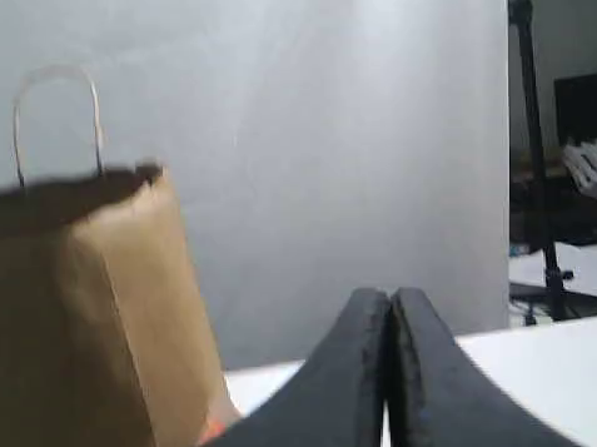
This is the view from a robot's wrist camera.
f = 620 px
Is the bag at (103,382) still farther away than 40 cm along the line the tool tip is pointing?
No
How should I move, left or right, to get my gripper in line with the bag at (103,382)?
Left
